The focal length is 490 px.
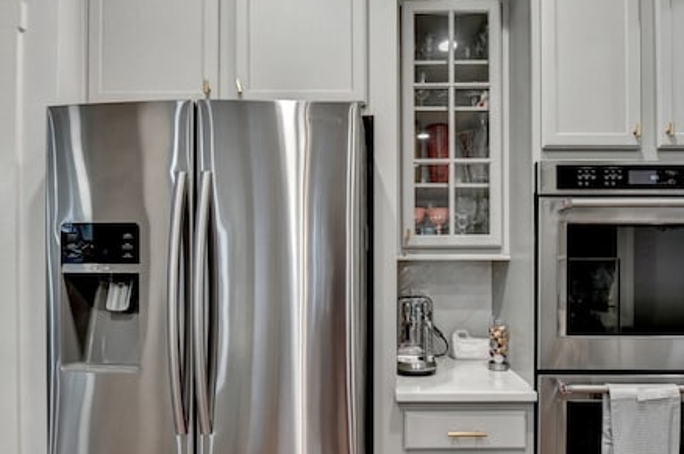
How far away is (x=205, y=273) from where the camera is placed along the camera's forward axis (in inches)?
53.5

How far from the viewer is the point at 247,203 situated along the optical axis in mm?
1385

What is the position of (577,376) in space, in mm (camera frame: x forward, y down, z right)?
(1532, 486, 759)

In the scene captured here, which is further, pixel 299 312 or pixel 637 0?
pixel 637 0

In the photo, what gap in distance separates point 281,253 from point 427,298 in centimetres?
84

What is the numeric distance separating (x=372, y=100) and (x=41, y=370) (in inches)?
55.3

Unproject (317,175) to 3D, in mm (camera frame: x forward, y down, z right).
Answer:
(1397, -142, -68)

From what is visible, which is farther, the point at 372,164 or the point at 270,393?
the point at 372,164

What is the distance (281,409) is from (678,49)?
172cm

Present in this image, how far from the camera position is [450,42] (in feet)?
6.92

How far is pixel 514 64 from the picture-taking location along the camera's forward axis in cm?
197

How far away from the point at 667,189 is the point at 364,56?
1081mm

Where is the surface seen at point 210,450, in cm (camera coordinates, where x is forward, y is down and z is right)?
(134, 63, -37)

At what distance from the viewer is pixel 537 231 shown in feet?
5.23

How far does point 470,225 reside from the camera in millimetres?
2047

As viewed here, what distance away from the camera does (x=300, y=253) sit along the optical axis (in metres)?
1.37

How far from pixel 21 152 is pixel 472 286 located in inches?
70.5

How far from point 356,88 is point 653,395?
137 cm

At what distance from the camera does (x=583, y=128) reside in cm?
165

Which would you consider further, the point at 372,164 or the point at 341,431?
the point at 372,164

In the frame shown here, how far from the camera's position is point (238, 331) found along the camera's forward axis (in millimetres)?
1357
